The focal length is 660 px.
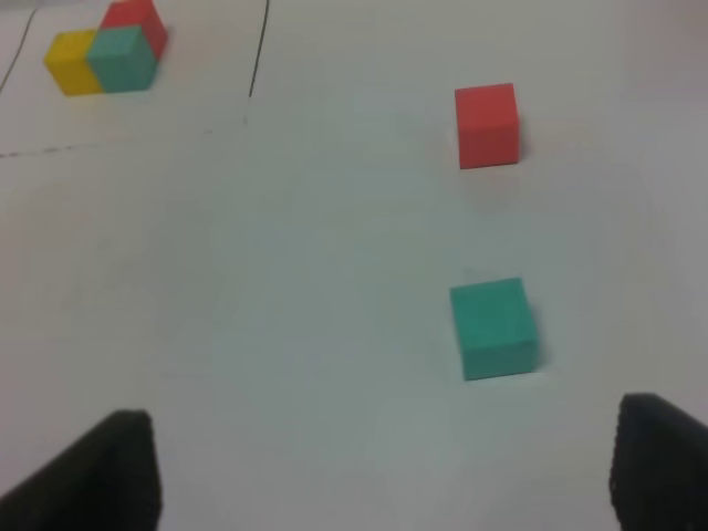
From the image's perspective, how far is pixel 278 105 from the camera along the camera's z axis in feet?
1.86

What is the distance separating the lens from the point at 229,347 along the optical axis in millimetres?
425

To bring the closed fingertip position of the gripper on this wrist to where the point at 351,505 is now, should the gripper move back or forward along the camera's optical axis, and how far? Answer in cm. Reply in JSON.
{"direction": "forward", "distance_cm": 23.3}

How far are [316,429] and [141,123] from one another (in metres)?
0.34

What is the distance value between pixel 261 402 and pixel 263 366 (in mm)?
24

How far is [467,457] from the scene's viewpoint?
0.36 metres

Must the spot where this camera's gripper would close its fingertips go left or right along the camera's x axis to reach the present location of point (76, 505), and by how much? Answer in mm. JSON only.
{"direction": "left", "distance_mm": 44}

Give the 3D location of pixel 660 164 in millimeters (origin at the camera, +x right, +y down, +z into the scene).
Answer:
(210, -72, 457)

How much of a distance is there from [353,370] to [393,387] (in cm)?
2.7

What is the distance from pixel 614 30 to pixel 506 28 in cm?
8.7

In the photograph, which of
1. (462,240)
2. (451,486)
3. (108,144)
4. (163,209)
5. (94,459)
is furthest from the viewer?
(108,144)

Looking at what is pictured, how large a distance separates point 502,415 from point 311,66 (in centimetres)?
36.1

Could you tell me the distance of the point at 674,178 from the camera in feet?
1.47

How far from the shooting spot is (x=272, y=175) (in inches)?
20.27

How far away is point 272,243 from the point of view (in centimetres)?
47.3

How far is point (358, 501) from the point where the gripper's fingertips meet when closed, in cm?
25.1

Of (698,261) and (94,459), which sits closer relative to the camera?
(94,459)

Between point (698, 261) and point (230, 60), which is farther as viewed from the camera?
point (230, 60)

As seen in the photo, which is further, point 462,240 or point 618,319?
point 462,240

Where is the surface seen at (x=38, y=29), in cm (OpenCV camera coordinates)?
(-32.9, -25.3, 70.8)

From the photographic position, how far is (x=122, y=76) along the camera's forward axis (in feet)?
1.95

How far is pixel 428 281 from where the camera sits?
0.43 metres

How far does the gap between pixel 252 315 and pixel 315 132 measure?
6.95 inches

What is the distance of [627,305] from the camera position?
0.40m

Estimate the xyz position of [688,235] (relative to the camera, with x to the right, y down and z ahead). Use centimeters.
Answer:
(21.0, -2.1, 41.9)

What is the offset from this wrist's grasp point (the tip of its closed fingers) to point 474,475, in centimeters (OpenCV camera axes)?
(6.0, 7.7, 23.2)

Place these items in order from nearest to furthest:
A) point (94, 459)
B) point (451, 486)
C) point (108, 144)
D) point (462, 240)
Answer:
point (94, 459) → point (451, 486) → point (462, 240) → point (108, 144)
